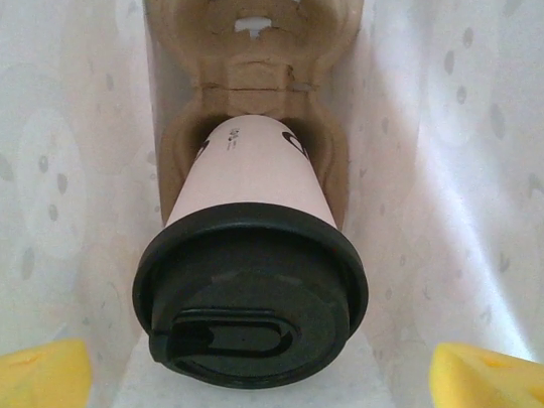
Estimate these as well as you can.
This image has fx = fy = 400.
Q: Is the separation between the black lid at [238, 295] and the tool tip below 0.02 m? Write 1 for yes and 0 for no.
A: 0
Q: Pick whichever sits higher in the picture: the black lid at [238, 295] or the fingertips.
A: The black lid at [238, 295]
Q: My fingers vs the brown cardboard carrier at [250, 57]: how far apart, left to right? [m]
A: Left by 0.006 m
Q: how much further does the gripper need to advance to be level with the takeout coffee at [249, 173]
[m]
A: 0.080 m
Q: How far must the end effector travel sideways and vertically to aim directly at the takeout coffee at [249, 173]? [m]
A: Left by 0.005 m, then up by 0.018 m
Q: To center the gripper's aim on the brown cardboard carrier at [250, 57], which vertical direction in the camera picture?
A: Up
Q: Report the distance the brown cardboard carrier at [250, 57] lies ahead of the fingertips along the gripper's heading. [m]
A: 0.163 m
